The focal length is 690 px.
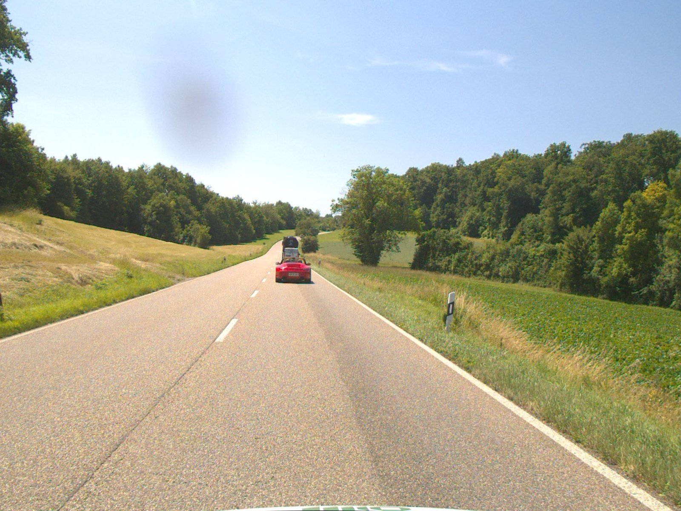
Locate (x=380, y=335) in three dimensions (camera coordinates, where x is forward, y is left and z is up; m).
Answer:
(13.08, -0.75, -1.45)

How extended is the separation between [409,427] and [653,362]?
62.9 ft

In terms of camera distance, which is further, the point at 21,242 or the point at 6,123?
the point at 6,123

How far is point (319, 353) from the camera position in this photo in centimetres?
1071

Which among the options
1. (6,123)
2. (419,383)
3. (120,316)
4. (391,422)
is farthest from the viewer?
(6,123)

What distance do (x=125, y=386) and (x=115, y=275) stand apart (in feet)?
76.9

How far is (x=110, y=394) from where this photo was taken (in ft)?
24.2

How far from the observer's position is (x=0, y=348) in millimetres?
10767

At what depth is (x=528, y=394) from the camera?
25.0 ft

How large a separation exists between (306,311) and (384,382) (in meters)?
9.88

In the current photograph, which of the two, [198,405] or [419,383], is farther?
[419,383]

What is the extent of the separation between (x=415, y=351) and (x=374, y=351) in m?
0.64

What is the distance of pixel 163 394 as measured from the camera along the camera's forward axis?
292 inches

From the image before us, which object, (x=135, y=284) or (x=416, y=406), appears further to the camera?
(x=135, y=284)

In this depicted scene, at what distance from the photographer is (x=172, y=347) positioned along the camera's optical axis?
11079 mm

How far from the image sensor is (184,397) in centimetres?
735

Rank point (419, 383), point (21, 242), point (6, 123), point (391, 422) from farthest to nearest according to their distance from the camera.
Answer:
point (6, 123), point (21, 242), point (419, 383), point (391, 422)

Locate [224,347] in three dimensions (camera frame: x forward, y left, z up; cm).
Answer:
(1127, 192, -144)

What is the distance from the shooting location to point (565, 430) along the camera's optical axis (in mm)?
6274

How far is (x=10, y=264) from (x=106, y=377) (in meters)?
16.7

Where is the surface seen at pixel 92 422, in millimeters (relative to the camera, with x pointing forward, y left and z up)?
(6191, 2258, -1449)

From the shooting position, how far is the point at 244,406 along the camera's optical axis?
22.7ft

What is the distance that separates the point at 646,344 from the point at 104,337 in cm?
2654
